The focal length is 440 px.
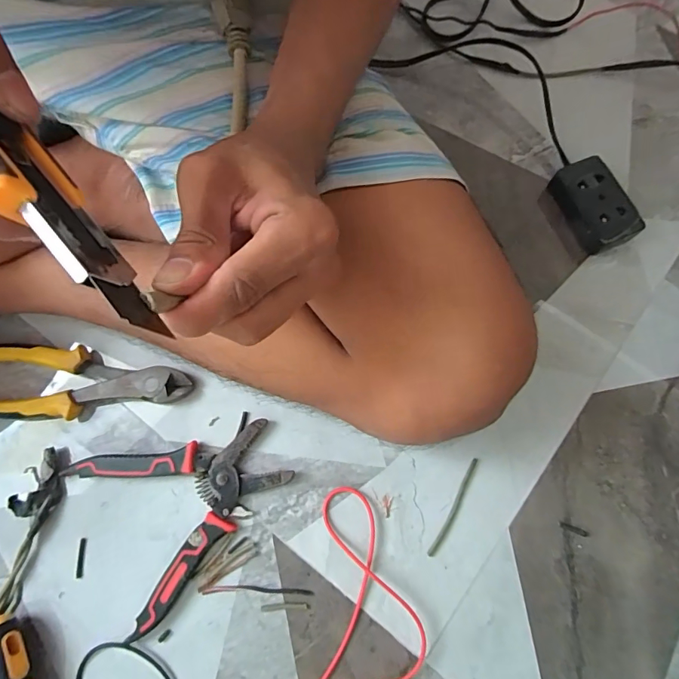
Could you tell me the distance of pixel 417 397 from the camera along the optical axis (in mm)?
250

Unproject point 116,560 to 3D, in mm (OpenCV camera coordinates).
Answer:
(-165, 164, 326)

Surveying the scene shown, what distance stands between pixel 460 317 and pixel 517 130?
283mm

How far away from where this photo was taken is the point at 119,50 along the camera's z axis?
282mm

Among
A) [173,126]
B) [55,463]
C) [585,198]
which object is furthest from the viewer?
[585,198]

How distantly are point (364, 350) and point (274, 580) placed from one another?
0.195 meters

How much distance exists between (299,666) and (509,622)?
15.2 cm

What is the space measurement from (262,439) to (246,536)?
0.235 ft

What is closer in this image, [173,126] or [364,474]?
[173,126]

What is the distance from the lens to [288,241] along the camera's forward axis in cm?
17.4

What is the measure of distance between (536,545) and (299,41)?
0.367 metres

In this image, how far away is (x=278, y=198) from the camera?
179 millimetres

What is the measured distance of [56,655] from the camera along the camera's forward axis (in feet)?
1.031

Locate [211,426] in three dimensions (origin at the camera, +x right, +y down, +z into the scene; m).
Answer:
(-0.103, 0.070, 0.354)

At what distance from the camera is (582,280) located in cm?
37.9

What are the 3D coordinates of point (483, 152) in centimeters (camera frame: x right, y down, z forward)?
(13.4, -17.5, 41.0)

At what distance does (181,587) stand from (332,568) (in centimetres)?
10.9

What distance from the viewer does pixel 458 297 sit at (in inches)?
9.27

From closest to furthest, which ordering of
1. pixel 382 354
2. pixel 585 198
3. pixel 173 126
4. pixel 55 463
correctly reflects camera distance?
pixel 382 354 → pixel 173 126 → pixel 55 463 → pixel 585 198

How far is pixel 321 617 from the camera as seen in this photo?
316 millimetres

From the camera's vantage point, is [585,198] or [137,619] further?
[585,198]

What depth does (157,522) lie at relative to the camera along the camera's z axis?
334 mm
